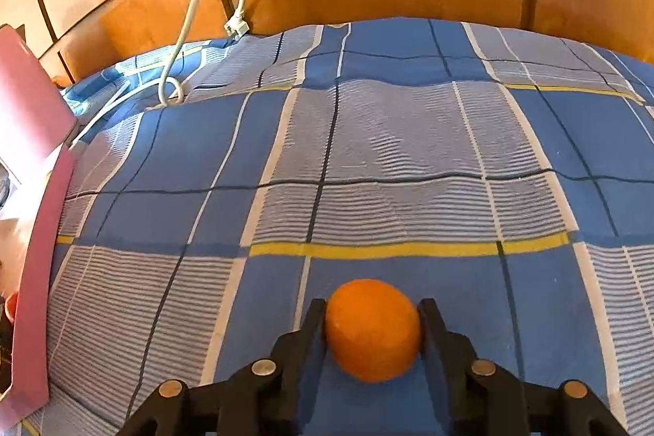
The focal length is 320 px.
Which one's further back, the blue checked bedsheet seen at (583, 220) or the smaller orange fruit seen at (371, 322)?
Ranking the blue checked bedsheet seen at (583, 220) and the smaller orange fruit seen at (371, 322) by depth, the farther comes out as the blue checked bedsheet.
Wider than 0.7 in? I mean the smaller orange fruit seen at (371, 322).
yes
